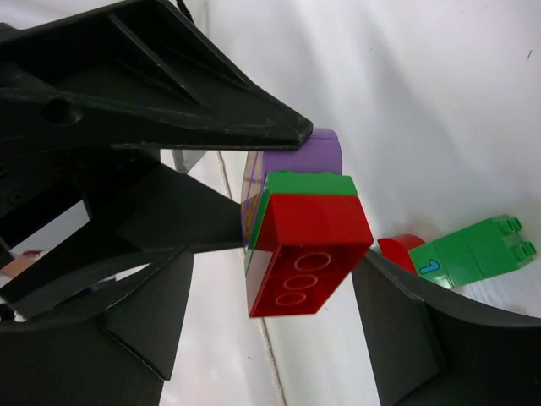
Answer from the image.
Starting at the green brick located at 499,249 in the picture, which horizontal direction leads toward the red block located at 314,238, right or left? Answer in JSON.
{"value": "left"}
Would a gripper starting at the right edge of the image have more or less risk of hitting the green brick located at 499,249 than one at the left edge? Answer in JSON.
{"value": "more"}
If someone said the green lego located at 462,270 is farther from the camera than the red block located at 314,238, would they be wrong or right? Answer in JSON.
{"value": "right"}
Assuming x increases rightward, does the green lego located at 462,270 have a larger x-coordinate than the image's centre pixel? Answer in JSON.
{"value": "yes"}
Suppose the robot is aiming for the green lego located at 462,270 but is positioned above the red block located at 314,238 by mistake. To fix this, should it move right or left? Answer in JSON.
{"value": "right"}
